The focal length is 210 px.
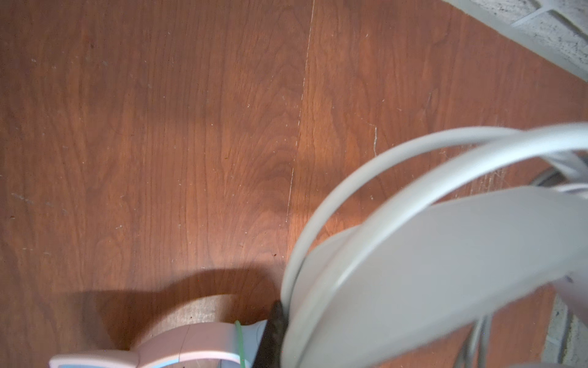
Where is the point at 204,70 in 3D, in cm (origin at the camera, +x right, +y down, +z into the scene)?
(-7.3, -9.6, 17.8)

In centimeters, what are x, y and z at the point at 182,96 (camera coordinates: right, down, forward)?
(-9.0, -7.4, 17.5)

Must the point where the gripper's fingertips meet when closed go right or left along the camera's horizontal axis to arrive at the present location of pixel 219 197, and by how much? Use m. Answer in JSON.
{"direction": "left", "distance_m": 0.064}

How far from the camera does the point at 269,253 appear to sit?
8.41 inches

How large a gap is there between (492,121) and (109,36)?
458 millimetres

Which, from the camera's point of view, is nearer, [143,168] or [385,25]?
[143,168]

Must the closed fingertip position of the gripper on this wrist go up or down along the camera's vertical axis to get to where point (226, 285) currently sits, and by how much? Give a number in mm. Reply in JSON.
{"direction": "down", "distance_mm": 36}

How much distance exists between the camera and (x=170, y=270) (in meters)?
0.18

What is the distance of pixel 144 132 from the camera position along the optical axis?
169mm

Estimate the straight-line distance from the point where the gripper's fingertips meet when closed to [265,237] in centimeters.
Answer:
11.9

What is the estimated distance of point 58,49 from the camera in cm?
14.7

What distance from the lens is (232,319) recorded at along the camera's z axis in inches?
8.21

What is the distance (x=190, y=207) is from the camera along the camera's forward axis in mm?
185

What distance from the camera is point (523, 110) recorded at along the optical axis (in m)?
0.32

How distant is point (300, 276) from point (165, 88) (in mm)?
177

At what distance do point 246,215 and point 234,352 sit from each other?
10.3cm

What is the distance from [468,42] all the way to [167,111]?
372 mm

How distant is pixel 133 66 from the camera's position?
162mm

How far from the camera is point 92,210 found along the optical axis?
0.16 m

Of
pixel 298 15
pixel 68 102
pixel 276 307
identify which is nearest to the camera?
pixel 276 307

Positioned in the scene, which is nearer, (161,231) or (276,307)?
(276,307)

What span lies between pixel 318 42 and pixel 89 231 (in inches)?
10.08

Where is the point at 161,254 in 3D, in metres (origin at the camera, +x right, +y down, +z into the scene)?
(-0.112, 0.053, 0.182)

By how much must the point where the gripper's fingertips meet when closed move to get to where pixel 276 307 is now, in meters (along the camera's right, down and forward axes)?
(-0.004, -0.004, -0.006)

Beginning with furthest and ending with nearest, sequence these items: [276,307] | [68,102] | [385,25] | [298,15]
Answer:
[385,25] → [298,15] → [68,102] → [276,307]

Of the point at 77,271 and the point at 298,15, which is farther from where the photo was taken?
the point at 298,15

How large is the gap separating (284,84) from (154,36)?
0.363ft
